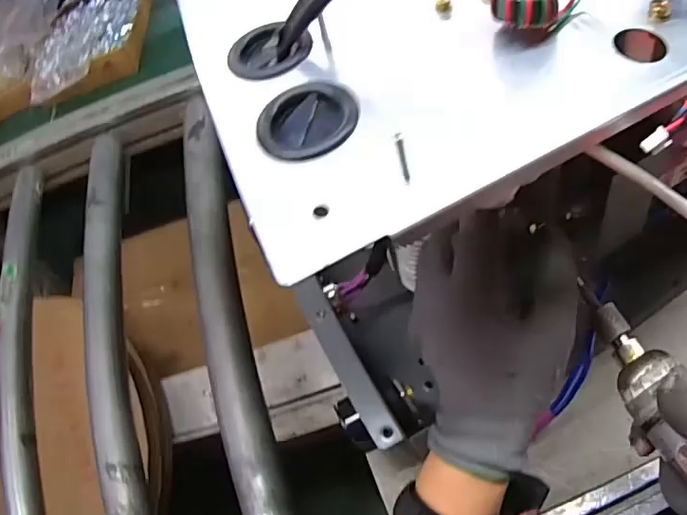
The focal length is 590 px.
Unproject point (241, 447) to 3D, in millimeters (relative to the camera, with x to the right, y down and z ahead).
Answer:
(-98, 166, 491)

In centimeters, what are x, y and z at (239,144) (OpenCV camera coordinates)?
(-4.3, -4.3, 22.8)

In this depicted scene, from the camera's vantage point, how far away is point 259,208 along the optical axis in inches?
8.15

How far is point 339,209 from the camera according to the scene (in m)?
0.199

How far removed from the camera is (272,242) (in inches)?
7.79

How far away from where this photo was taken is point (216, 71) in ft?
0.847

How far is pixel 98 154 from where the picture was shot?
2.402 feet

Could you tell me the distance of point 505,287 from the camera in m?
0.285

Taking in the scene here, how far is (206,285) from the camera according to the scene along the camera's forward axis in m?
0.575

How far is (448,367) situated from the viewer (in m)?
0.303

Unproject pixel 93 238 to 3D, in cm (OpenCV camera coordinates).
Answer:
(-30.4, -1.1, 65.4)

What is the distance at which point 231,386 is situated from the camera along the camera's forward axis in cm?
52.8
